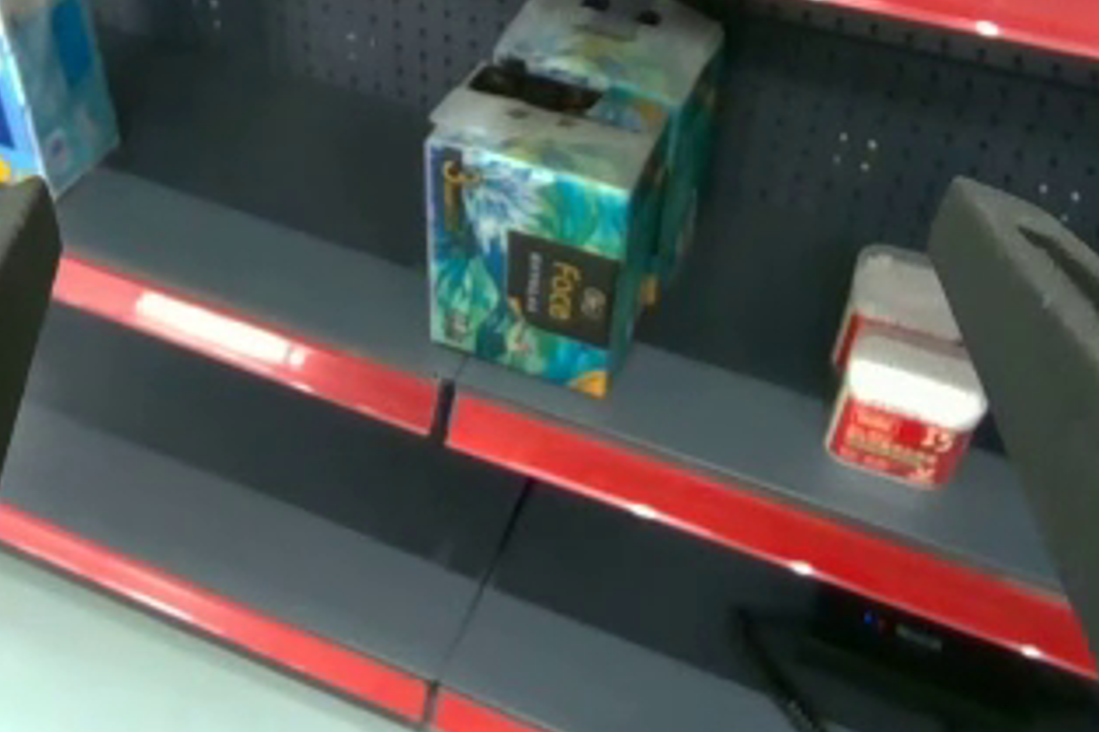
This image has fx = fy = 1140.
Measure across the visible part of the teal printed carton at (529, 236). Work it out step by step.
Physical size ≈ 19.8 cm
Endpoints: (502, 361), (564, 84)
Size in pixels = sqrt((564 - 502)^2 + (361 - 84)^2) = 284 px
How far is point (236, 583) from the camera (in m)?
1.101
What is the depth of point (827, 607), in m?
1.062
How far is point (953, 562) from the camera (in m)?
0.692
